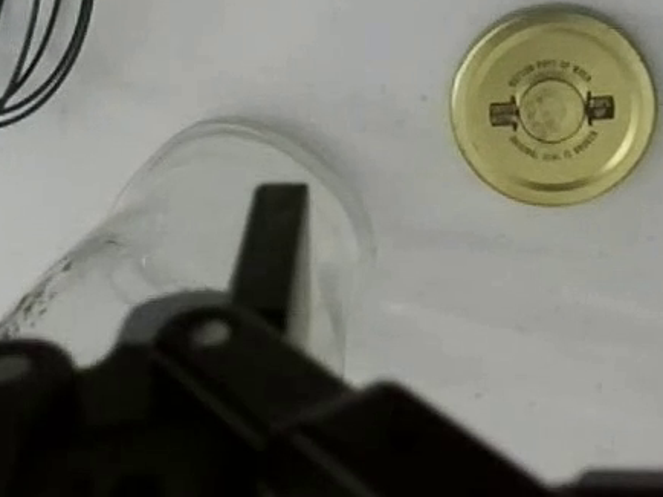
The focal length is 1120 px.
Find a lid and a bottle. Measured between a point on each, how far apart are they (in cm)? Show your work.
Lid: pixel (552, 107), depth ≈ 36.6 cm
Bottle: pixel (185, 205), depth ≈ 36.1 cm
Offset across the image ≈ 12.3 cm
Depth offset = 36.6 − 36.1 = 0.5 cm
Distance = √(offset across the image² + depth offset²) = √(12.3² + 0.5²) = 12.3 cm
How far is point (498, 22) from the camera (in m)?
0.366
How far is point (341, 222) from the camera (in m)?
0.387
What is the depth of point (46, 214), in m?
0.396
